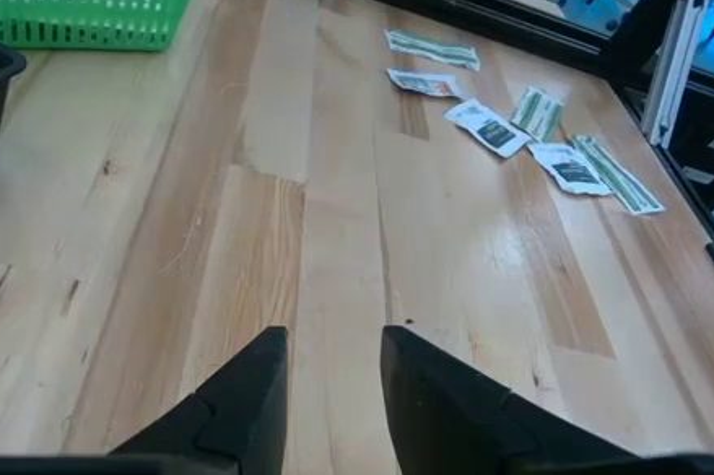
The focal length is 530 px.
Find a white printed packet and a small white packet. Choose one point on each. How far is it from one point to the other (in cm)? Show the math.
White printed packet: pixel (436, 85), depth ≈ 42.7 cm
Small white packet: pixel (472, 116), depth ≈ 41.0 cm
Difference across the image ≈ 3.8 cm
Depth difference = 42.7 - 41.0 = 1.7 cm
Straight-line distance = sqrt(difference across the image^2 + depth difference^2) = sqrt(3.8^2 + 1.7^2) = 4.2 cm
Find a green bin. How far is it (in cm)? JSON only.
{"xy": [43, 5], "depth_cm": 28.5}
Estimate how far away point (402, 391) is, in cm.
9.1
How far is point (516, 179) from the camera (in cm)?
37.0
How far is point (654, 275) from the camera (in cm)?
34.3
